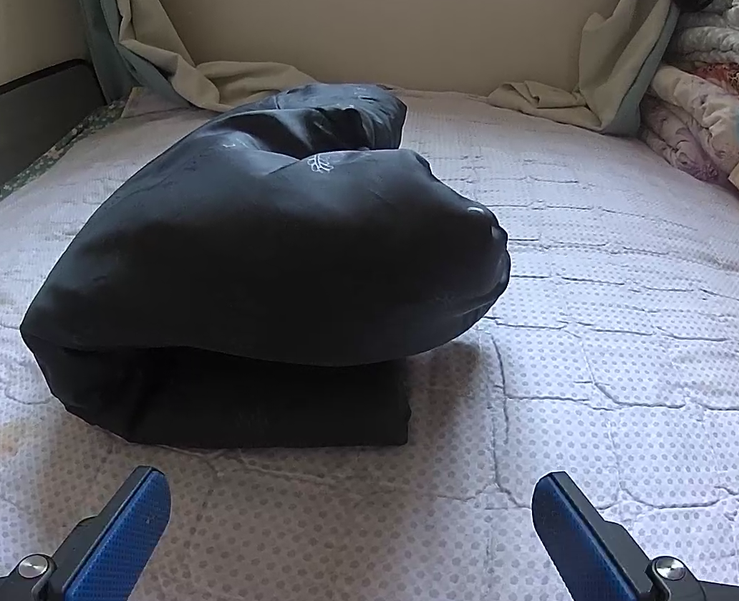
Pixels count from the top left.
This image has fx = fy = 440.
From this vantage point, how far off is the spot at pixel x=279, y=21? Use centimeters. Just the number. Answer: 93.9
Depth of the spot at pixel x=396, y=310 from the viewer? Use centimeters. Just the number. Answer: 19.6
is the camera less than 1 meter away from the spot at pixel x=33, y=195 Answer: yes
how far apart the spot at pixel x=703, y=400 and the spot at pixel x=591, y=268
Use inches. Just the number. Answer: 6.4
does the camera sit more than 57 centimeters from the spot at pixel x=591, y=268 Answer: no
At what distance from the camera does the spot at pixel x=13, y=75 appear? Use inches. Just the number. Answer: 29.2
